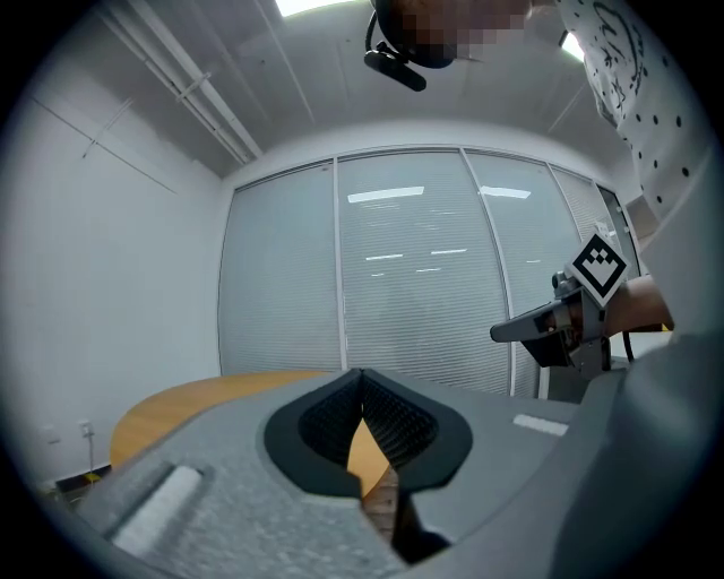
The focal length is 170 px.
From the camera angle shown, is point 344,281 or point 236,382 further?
point 344,281

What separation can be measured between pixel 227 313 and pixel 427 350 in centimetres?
152.5

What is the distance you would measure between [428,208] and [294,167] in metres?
1.215

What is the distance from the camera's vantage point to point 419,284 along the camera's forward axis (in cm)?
104.3

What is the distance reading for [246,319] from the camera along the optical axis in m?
1.154

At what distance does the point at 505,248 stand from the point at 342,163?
4.759 feet

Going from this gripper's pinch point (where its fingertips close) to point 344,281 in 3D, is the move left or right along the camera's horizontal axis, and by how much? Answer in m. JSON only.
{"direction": "left", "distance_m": 0.124}

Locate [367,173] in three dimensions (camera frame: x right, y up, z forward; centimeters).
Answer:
(3.8, 91.5, 121.2)

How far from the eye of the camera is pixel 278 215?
1256 millimetres

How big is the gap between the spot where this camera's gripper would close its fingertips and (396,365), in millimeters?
994

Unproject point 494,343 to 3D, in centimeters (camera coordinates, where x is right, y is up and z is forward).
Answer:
(87.0, -36.4, 92.6)

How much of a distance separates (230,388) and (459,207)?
178.8 centimetres

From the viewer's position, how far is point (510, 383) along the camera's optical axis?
0.854 metres

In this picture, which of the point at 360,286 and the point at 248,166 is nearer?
the point at 360,286

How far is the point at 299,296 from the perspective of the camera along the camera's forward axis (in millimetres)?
1128

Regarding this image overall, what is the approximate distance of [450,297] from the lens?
100.6cm

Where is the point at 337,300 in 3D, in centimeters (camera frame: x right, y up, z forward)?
(-15.8, -7.9, 108.1)

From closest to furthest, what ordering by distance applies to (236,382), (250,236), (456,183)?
(236,382) → (456,183) → (250,236)

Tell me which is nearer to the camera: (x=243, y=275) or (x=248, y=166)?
(x=243, y=275)

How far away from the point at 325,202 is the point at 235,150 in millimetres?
1259

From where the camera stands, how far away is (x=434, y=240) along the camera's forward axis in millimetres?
1071

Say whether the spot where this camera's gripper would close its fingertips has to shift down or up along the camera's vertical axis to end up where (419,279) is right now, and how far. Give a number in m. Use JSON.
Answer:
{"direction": "up", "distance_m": 0.105}

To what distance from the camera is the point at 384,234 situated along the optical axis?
1117 mm

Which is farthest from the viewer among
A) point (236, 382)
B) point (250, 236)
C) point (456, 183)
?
point (250, 236)

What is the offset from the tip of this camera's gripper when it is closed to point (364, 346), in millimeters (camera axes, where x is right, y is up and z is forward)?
(8, -312, 916)

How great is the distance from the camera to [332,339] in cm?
105.9

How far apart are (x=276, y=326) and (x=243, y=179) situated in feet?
5.124
